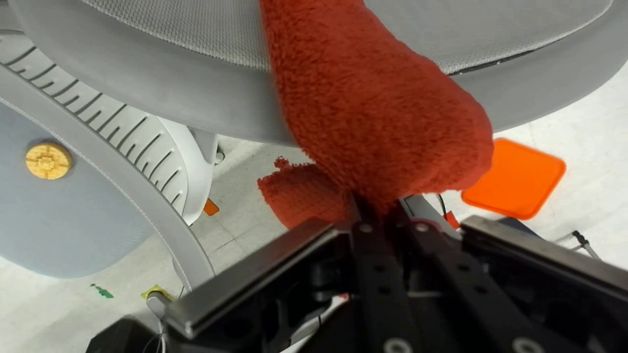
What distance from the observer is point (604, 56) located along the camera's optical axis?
250mm

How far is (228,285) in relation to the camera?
3.68 inches

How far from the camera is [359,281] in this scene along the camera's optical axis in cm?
9.8

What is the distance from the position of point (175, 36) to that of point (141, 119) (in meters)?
0.449

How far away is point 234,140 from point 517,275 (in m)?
1.139

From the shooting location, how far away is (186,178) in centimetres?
68.3

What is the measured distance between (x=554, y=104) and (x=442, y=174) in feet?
0.487

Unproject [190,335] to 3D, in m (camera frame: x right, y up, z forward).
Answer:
(-0.027, -0.035, 0.079)

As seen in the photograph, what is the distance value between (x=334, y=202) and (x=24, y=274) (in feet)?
5.079

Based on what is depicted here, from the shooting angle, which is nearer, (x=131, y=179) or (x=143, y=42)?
(x=143, y=42)

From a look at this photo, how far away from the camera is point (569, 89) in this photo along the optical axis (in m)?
0.246

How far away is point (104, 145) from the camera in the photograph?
282mm

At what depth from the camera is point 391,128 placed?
160 millimetres

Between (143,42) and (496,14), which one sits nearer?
(143,42)

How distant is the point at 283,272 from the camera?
0.102m

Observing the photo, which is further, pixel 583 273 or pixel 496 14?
pixel 496 14

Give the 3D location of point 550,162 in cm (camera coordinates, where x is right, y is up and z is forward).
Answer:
(94.0, 5.5, 142.4)

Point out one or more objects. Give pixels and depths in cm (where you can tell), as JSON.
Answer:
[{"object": "slatted chair", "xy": [123, 132]}, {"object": "towel", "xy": [378, 113], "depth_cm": 16.5}]
